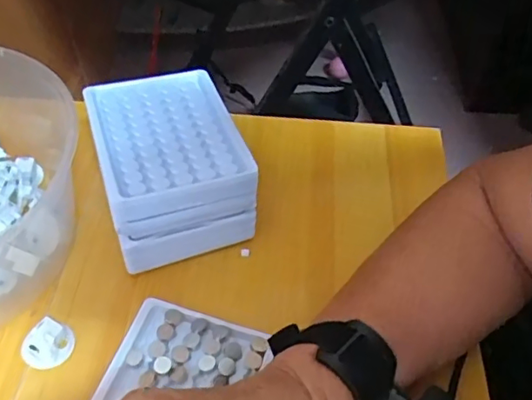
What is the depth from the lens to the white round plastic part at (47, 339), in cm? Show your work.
Edge pixels: (65, 324), (31, 367)
Real span across the view ≈ 3.6 cm
Span in pixels = √((65 - 31)² + (367 - 324)²) = 55 px
Focal length ≈ 550 px
Distance from the camera = focal length · real span / span in pixels = 550 · 3.6 / 55 = 36.0 cm
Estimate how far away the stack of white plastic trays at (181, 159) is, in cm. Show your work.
Edge pixels: (153, 76), (196, 256)
Real span across the view ≈ 14.1 cm
Span in pixels = √((196 - 153)² + (256 - 76)²) = 185 px
Distance from the camera = focal length · real span / span in pixels = 550 · 14.1 / 185 = 41.9 cm
